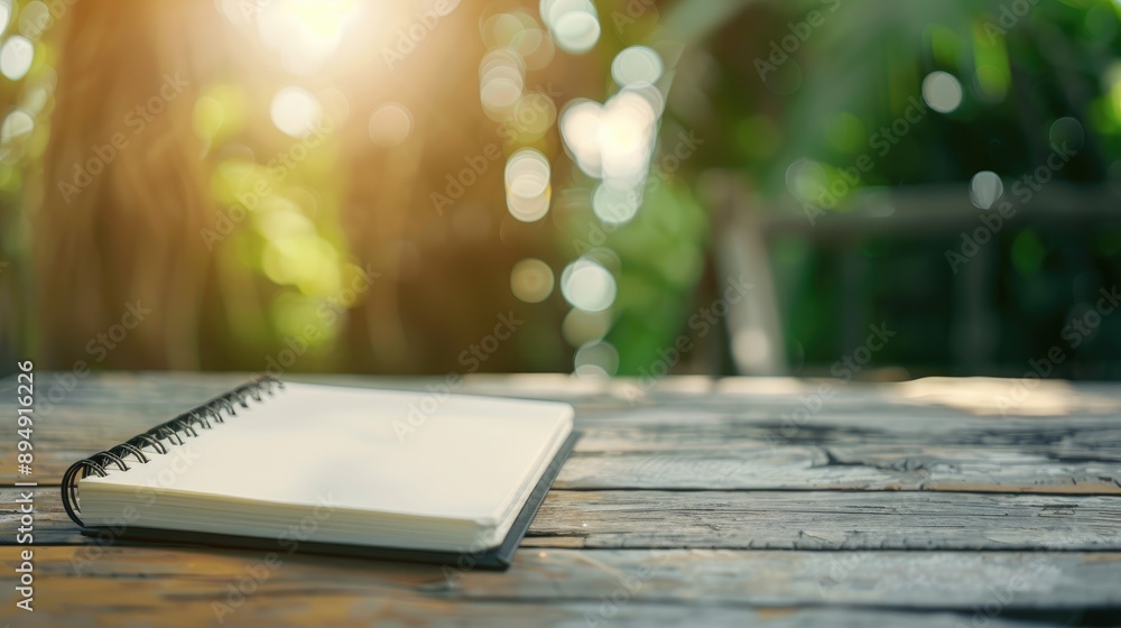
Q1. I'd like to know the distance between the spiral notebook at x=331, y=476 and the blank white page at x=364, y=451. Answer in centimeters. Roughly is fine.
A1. 3 cm

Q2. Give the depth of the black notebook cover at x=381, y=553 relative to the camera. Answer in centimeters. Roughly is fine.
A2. 33 cm

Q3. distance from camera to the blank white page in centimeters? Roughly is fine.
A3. 39 cm

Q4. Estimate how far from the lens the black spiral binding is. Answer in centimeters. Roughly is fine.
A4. 38 cm

